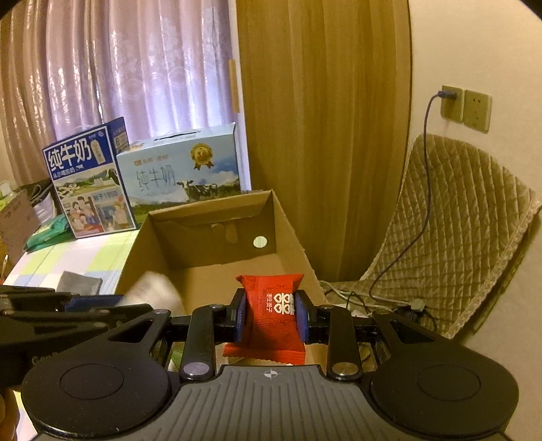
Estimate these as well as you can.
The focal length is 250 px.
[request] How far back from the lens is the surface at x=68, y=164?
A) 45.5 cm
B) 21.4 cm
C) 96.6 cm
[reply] A
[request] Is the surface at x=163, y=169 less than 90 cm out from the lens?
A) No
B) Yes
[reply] B
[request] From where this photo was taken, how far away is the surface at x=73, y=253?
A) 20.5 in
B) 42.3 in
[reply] A
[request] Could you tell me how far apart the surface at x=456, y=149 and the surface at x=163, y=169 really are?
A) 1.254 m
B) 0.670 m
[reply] B
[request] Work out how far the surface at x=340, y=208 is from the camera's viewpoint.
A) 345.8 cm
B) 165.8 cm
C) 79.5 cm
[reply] C
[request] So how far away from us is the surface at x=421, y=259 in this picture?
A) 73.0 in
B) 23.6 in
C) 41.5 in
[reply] B
